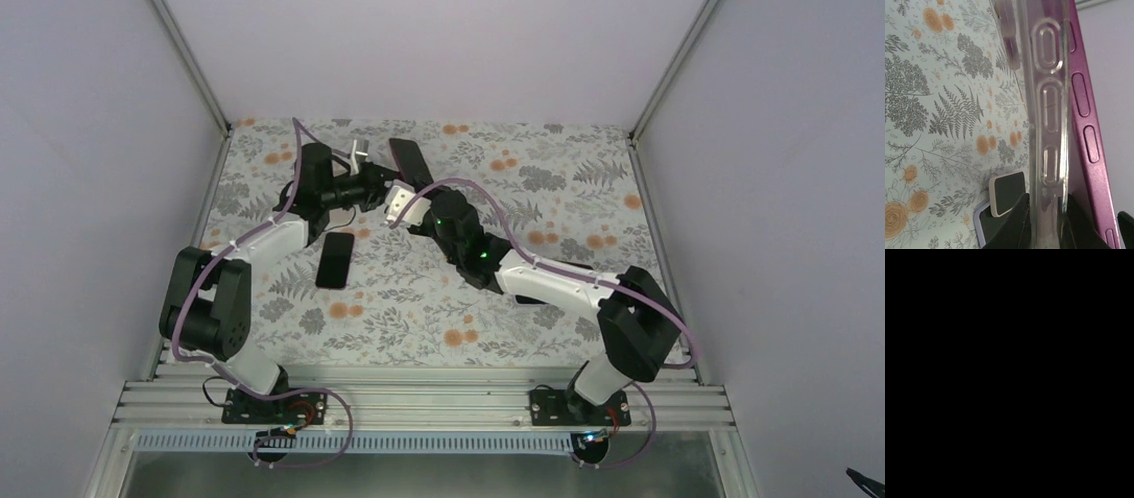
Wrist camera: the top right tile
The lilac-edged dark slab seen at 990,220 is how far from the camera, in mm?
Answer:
426 mm.
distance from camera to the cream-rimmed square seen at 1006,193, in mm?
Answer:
473 mm.
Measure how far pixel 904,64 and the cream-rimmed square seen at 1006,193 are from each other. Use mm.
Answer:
300 mm.
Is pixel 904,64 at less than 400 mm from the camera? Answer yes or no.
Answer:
Yes.
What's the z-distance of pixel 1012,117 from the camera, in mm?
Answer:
619 mm.
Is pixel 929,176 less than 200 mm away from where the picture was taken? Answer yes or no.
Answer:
No.
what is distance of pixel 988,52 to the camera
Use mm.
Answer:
553 mm.
